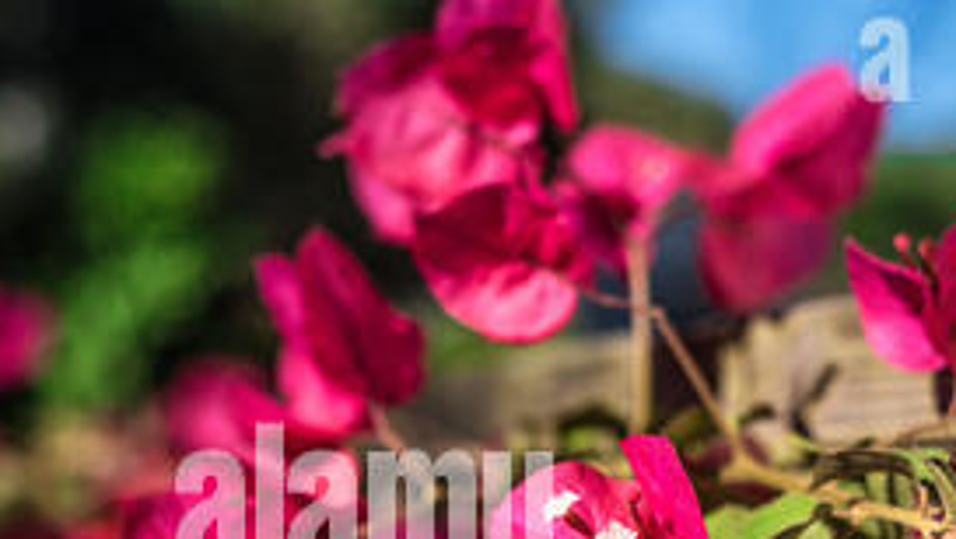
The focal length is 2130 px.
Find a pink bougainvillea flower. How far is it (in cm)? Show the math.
Location: (737, 187)
Endpoints: (583, 222), (870, 159)
Span in pixels = √((870 - 583)² + (222 - 159)²) = 294 px
True span ≈ 6.6 cm
Depth = focal length × true span / span in pixels = 2130 × 6.6 / 294 = 47.8 cm
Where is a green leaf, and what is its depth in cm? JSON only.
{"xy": [758, 526], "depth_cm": 37.3}
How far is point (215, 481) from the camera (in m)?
0.42
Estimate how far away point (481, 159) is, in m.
0.45
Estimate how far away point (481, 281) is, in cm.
42.7
